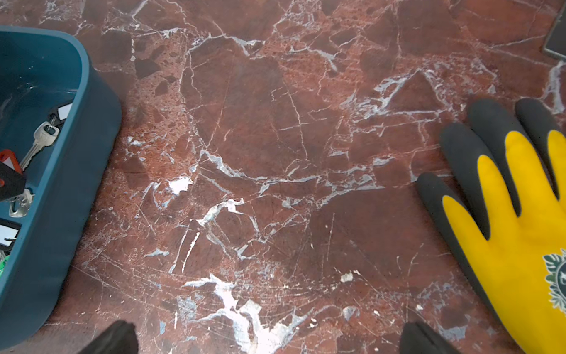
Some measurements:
At what distance from the camera does the point at 427,347 appear?
85 millimeters
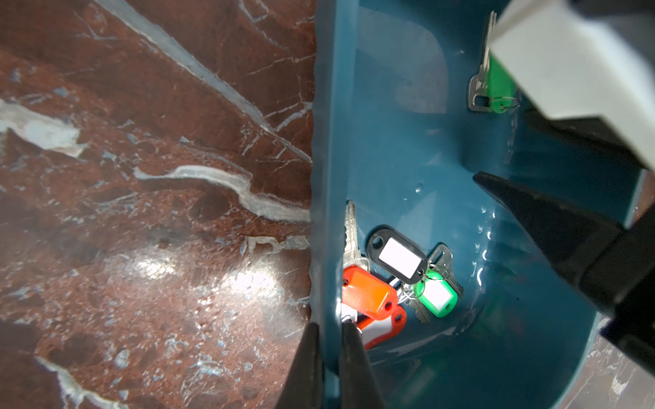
At what distance from the camera does the point at 441,136 appear?
146 millimeters
